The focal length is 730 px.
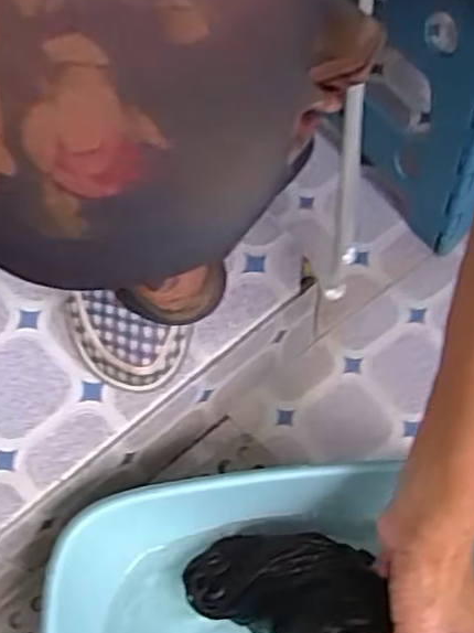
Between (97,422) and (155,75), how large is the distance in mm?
380

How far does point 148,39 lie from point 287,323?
0.426m

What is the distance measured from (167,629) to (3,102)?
440mm

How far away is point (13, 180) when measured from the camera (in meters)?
0.155

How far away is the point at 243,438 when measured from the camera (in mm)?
598

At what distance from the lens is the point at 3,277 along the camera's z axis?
56.4 centimetres

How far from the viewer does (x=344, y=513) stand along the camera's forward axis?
0.495m

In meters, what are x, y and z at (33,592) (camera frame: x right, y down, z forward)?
(-0.160, 0.217, 0.548)

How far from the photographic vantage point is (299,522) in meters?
0.505

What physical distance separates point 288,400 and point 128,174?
18.61 inches

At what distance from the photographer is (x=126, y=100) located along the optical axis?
14.8 centimetres

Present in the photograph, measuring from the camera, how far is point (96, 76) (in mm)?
145

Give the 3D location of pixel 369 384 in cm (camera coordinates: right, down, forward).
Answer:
(11.4, 6.0, 62.0)

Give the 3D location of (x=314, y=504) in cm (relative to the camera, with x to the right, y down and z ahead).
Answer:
(5.5, 13.2, 49.6)

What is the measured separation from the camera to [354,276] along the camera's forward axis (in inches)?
26.57

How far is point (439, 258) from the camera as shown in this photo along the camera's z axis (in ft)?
2.220

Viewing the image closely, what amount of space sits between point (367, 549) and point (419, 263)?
28.4 centimetres
